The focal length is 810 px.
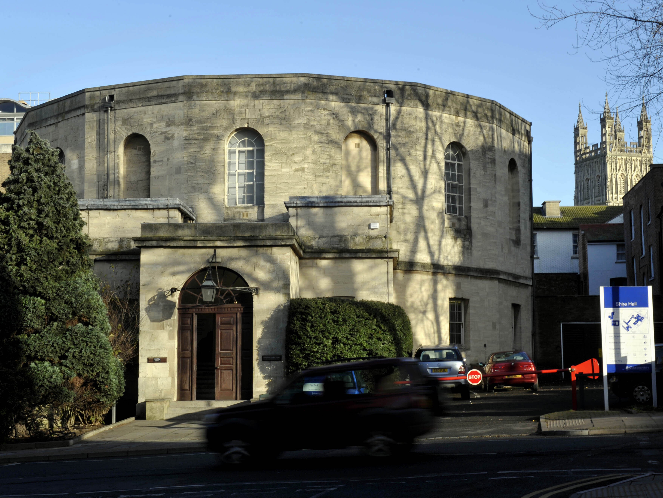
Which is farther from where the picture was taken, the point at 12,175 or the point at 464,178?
the point at 464,178

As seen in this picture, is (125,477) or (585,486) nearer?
(585,486)

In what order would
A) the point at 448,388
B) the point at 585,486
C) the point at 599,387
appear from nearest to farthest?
the point at 585,486, the point at 448,388, the point at 599,387

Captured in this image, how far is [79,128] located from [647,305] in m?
22.9

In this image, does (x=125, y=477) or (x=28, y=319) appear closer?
(x=125, y=477)

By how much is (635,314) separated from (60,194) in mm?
14531

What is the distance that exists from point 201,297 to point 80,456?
7.66 metres

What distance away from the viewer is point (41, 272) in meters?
19.9

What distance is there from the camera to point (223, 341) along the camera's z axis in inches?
895

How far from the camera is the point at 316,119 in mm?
30335

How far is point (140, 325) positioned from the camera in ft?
73.6

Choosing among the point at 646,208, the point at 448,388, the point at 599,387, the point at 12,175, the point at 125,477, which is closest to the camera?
the point at 125,477

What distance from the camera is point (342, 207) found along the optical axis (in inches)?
1024

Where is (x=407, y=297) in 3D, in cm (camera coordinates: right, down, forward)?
(290, 187, 3096)

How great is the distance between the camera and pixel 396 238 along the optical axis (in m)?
30.8

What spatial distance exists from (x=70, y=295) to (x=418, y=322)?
14.7 metres

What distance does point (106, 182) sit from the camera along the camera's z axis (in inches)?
1233

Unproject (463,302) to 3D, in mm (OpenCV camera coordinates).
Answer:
(5312, 2146, 32545)

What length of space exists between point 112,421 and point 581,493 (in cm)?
1504

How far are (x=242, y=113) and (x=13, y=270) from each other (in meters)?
12.9

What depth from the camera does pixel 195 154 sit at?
3038 centimetres

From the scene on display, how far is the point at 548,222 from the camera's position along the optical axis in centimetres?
6228

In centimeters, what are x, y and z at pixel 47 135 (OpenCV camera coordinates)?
(-1183, -473, 3392)
